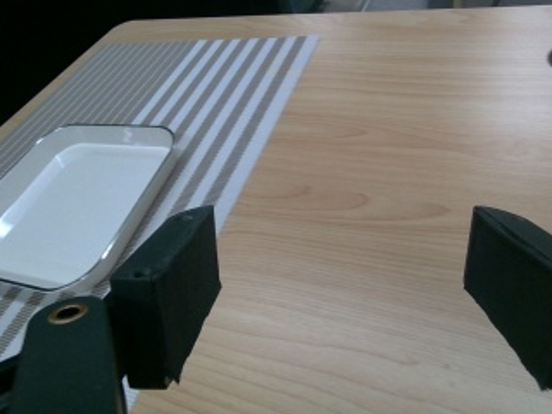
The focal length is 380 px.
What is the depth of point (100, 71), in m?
0.44
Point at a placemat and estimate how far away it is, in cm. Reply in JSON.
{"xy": [209, 88], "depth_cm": 36.6}
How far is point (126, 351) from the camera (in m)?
0.07
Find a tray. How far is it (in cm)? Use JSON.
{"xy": [42, 237], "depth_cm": 28.6}
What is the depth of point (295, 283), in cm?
22.0
